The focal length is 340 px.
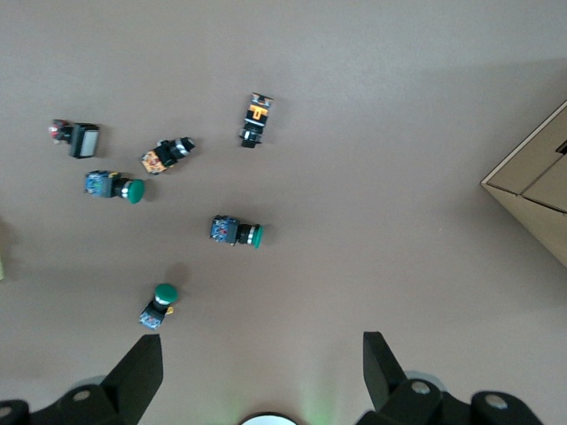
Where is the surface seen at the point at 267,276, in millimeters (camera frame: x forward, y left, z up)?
(585, 32, -107)

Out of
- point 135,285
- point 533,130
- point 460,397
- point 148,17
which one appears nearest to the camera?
point 148,17

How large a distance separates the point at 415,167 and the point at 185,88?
0.365 m

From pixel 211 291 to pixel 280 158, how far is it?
0.260m

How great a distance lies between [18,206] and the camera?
1.807ft

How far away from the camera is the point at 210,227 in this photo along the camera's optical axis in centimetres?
56.0

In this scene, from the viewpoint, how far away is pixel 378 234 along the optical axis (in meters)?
0.559

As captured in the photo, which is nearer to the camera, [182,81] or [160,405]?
[182,81]

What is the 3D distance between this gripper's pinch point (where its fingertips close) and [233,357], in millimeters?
523

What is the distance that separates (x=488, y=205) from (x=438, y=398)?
529 mm

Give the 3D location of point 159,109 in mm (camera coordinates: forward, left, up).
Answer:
(505, 186, 155)

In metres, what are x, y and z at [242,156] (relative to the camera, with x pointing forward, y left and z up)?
(0.525, 0.066, 0.088)

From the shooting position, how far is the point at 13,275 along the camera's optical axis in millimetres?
590

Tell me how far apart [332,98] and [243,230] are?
0.788 ft

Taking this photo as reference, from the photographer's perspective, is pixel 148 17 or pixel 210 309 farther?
pixel 210 309

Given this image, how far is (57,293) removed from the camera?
601mm

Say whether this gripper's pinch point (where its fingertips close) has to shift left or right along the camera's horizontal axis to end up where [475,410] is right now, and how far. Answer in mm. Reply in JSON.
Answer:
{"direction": "right", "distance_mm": 64}

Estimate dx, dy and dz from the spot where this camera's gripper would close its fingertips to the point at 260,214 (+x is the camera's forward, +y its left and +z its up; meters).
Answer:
(0.388, 0.029, 0.058)

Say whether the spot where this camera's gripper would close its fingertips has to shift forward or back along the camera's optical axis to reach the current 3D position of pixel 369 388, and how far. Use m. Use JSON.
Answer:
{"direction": "back", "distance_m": 0.027}

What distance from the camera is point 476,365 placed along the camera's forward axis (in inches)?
24.97

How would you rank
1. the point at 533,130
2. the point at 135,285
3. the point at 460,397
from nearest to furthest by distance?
the point at 533,130, the point at 135,285, the point at 460,397

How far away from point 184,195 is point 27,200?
0.257m

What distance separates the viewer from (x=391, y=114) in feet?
1.652

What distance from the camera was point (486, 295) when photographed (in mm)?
591

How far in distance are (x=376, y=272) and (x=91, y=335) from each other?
52.8 centimetres

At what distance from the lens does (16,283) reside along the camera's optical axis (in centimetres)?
59.5

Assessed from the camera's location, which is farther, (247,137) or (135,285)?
(135,285)
